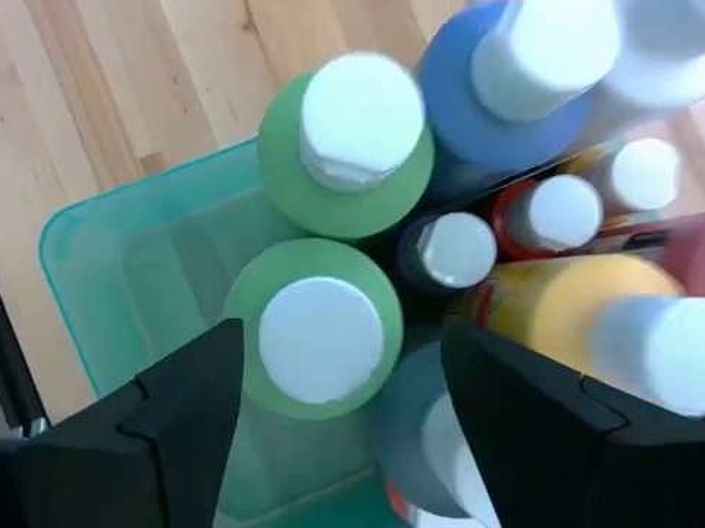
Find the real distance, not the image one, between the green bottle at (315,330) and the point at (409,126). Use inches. ~2.0 inches.
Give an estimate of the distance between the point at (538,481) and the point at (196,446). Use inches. ~2.0 inches.
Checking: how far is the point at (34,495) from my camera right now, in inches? ~1.4 inches.
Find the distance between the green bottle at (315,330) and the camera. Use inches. ~4.3 inches.
